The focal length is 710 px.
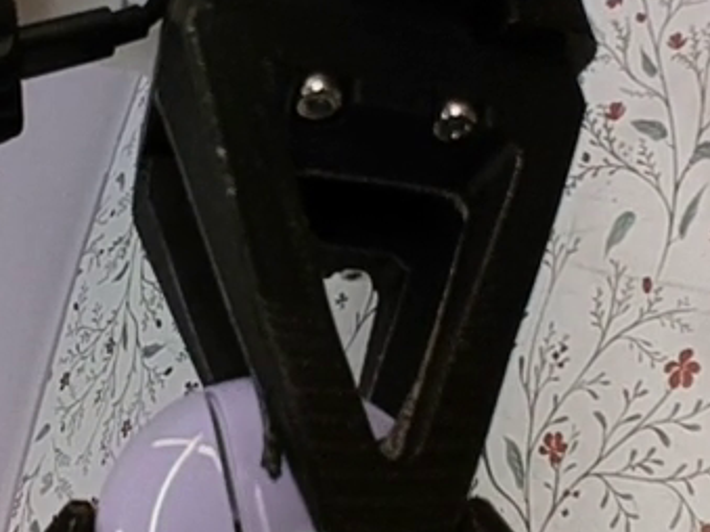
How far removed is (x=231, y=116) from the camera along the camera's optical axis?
0.088m

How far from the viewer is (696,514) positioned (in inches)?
11.30

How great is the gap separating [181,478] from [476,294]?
0.153ft

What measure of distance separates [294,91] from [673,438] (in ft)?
0.935

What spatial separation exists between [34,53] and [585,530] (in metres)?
0.311

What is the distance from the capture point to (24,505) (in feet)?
1.998

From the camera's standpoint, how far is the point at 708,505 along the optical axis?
0.285 meters

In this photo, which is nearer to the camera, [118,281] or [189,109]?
[189,109]

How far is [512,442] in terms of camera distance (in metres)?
0.358

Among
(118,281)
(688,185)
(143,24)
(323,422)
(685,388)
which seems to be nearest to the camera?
(323,422)

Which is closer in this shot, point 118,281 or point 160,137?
point 160,137

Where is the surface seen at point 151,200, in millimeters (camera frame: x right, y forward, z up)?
(-36, 123, 11)

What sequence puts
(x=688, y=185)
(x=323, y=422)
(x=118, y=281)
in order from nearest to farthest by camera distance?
(x=323, y=422), (x=688, y=185), (x=118, y=281)

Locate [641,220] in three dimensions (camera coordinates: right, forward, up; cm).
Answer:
(15.0, 35.5, 2.0)

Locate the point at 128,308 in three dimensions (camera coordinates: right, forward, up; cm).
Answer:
(-20.1, 61.9, -4.1)

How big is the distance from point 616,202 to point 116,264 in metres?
0.472

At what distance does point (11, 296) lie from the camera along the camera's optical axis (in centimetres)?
67.0

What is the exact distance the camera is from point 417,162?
0.351 ft

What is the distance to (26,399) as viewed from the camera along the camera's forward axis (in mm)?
675

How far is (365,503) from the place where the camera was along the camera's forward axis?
0.086 metres

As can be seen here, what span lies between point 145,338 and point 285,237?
1.734 feet

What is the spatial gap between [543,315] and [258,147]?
0.308m

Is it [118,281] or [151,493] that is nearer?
[151,493]
